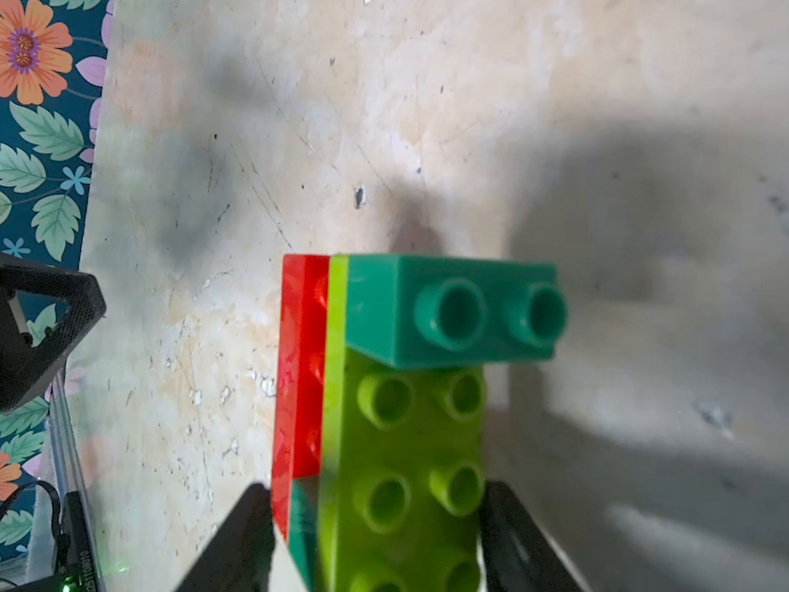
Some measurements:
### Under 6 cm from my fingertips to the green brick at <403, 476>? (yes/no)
yes

